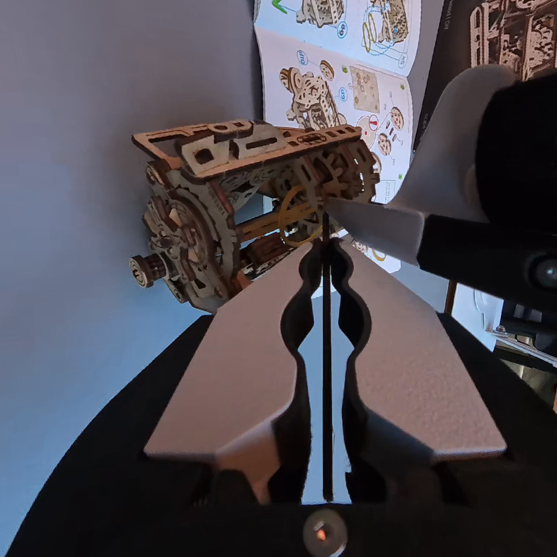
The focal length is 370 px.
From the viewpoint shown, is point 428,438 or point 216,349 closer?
point 428,438

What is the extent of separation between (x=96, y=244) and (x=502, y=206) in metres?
0.150

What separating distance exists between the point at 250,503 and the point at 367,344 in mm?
41

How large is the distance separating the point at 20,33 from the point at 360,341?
0.498 ft

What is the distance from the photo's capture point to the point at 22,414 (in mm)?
158

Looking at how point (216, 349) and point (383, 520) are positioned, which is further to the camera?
point (216, 349)

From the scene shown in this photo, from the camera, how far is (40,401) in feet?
0.529

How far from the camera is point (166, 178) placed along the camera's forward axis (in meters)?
0.124

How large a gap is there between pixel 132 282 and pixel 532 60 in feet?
0.925

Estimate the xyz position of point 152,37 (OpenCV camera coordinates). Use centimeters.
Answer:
(-5.0, -10.0, 16.3)

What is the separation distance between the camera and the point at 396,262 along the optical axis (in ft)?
1.002

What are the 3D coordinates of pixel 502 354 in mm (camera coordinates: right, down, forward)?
(1123, 380, 1725)

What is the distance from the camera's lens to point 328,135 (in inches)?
5.86

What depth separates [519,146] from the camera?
0.243 ft

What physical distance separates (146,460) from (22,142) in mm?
128

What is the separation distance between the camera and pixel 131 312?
0.177 meters

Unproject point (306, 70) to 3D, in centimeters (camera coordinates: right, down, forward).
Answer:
(1.8, -11.8, 21.1)

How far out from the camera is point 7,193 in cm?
14.4

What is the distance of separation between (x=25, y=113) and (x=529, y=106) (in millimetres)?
158

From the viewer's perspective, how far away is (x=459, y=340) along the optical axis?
0.268 ft
